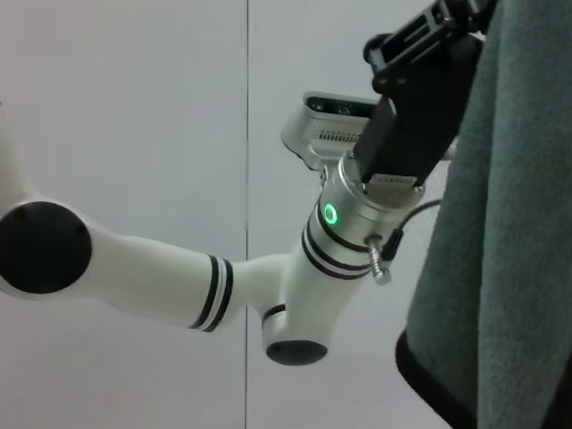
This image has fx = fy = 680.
Query: Under 1 meter from the camera, pixel [110, 389]?
Result: yes
Query: Report the point-to-point distance between pixel [23, 370] and pixel [178, 19]. Tell me briefly.
Result: It's about 0.437 meters.
Query: Not the pixel distance, the real one: how far is pixel [171, 131] from pixel [280, 395]? Tell me briefly.
Result: I'd say 0.334 meters.
